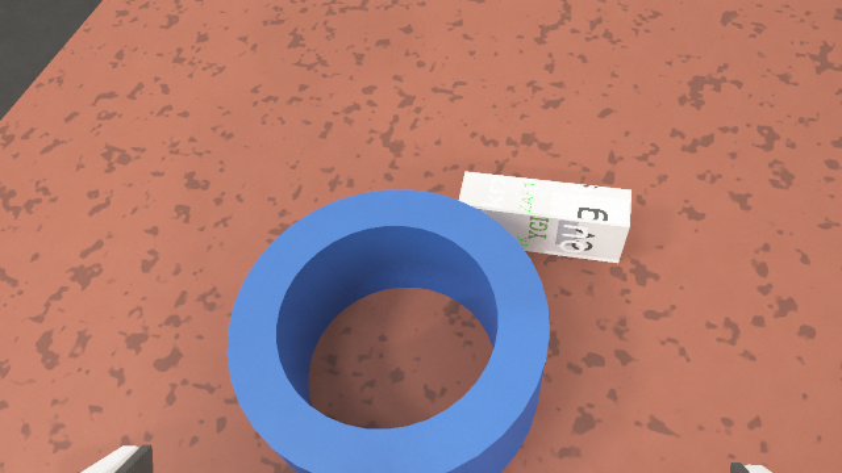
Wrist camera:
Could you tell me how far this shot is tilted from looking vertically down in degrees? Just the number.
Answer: 33
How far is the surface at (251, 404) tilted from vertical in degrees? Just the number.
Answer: 90
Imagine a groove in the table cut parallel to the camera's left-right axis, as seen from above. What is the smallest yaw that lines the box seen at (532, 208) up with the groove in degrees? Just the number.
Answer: 12
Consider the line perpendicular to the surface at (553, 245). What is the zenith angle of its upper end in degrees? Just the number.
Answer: 90
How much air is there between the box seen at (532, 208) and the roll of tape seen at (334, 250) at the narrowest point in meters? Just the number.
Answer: 0.010
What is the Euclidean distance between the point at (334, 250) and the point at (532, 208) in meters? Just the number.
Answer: 0.081
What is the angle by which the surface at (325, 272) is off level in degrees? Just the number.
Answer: 90
